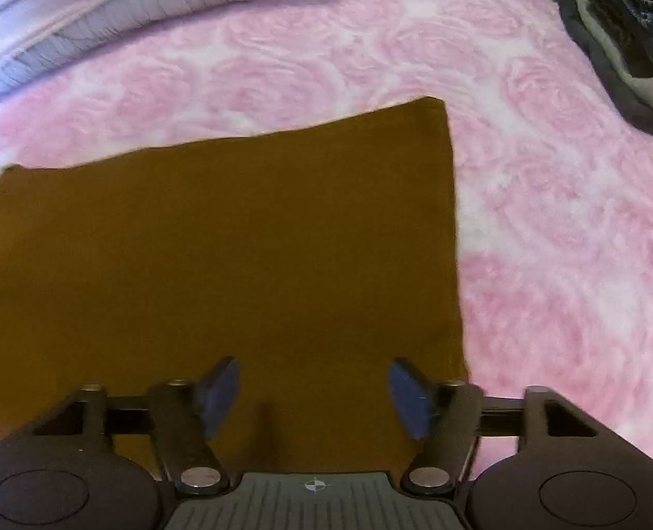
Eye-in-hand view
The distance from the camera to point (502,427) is 0.081 metres.
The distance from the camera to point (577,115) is 0.318 metres.
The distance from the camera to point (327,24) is 0.400 metres.
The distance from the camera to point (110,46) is 0.418 metres.
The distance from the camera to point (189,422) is 0.073 metres.
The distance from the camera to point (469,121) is 0.315 metres.
